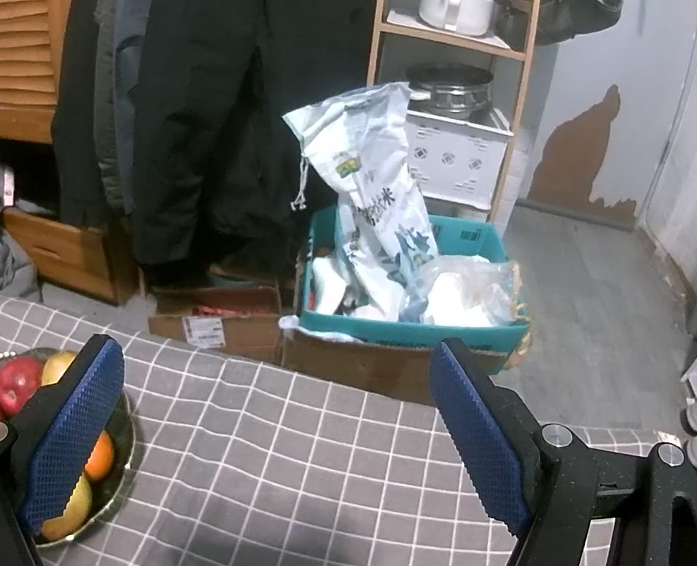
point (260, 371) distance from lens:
19.2 inches.
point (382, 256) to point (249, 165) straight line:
10.6 inches.
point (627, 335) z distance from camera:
48.4 inches.
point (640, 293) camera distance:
55.1 inches.
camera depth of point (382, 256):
27.6 inches.
